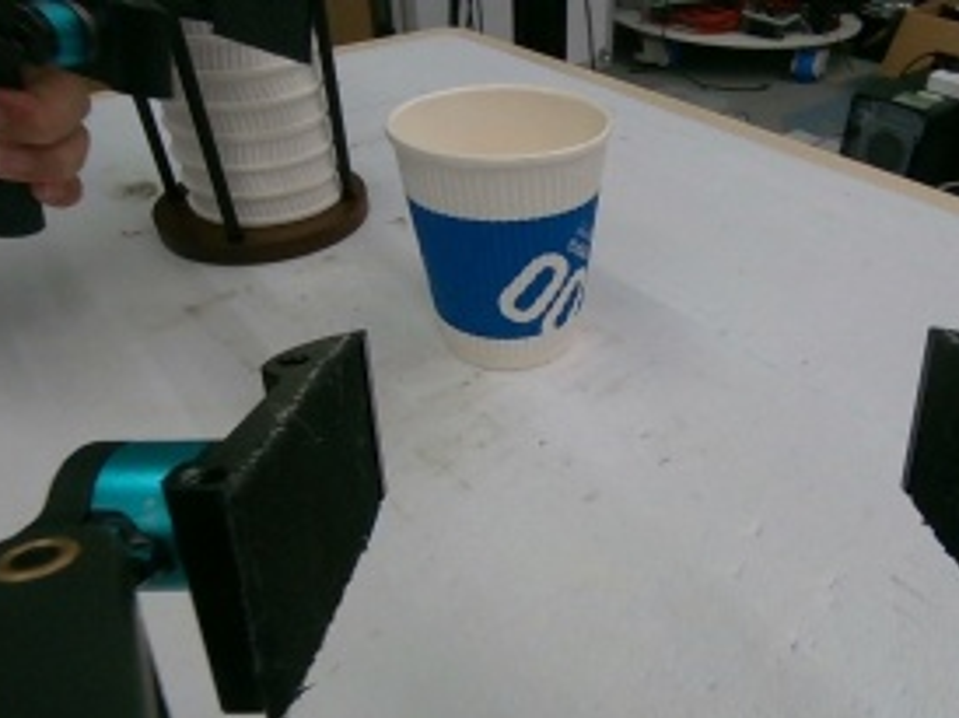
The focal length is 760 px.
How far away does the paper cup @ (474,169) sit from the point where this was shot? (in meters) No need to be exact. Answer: Roughly 0.25 m.
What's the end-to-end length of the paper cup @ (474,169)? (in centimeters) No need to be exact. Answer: around 11 cm
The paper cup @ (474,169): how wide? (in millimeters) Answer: I'd say 65 mm.
